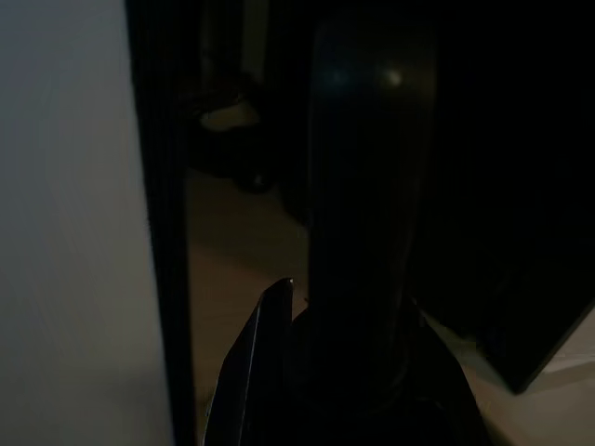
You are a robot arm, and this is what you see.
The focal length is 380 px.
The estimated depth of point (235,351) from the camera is 7 cm.
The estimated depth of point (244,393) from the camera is 7 cm.
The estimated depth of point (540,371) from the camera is 82 cm.
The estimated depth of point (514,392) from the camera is 84 cm.
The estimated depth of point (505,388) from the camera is 85 cm.
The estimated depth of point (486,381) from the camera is 85 cm.
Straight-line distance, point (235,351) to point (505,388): 98 cm.
